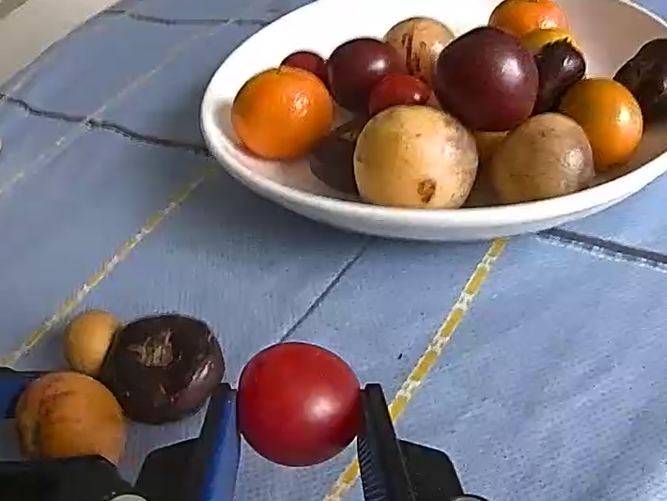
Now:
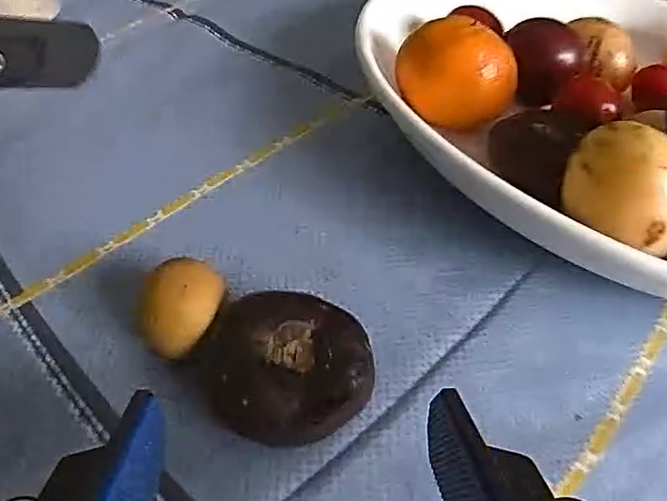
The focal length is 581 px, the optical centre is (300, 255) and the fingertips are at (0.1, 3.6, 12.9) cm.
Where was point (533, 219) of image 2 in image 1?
[335, 213]
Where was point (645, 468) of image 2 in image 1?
[470, 383]
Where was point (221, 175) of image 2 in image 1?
[126, 246]
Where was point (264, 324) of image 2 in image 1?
[138, 340]
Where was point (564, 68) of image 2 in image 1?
[374, 75]
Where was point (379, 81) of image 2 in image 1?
[213, 142]
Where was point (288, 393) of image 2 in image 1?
[155, 381]
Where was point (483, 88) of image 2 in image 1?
[294, 120]
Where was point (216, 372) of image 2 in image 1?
[112, 381]
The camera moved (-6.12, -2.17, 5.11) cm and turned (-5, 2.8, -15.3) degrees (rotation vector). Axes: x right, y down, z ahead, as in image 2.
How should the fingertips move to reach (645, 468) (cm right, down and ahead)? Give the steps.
Match in image 1: (470, 383)
Lens distortion: too large to triangulate
Depth by eye ≈ 13.3 cm
Right of the camera ≈ 9.6 cm
Down from the camera ≈ 5.9 cm
From the fingertips = (right, down, depth) - fingertips = (9.6, 5.9, 13.3) - (0.1, 3.6, 12.9) = (9.5, 2.3, 0.4) cm
Between the fingers? no
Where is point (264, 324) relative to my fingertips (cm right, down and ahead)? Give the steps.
Match in image 1: (138, 340)
Lens distortion: small
Without the rotation = (138, 340) rotated by (5, -2.8, 15.3) degrees = (98, 240)
Disparity in x = 98 - 264 = -166 px
Pixels from centre = 98 - 300 = -202 px
Depth = (focal length * move right - pixels from centre * move ahead) / disparity = (581 * (-6.12) - (-202) * 5.11) / (-166) = (-3555.72 - (-1032.22)) / (-166) = -2523.5 / (-166) = 15.2 cm
Right of the camera = (x - centre x) * depth / focal length = (264 - 300) * 15.2 / 581 = -0.9 cm
Down from the camera = (y - centre y) * depth / focal length = (324 - 255) * 15.2 / 581 = 1.8 cm
From the fingertips = (right, down, depth) - fingertips = (-0.9, 1.8, 15.2) - (0.1, 3.6, 12.9) = (-1.0, -1.8, 2.3) cm
Between the fingers? no
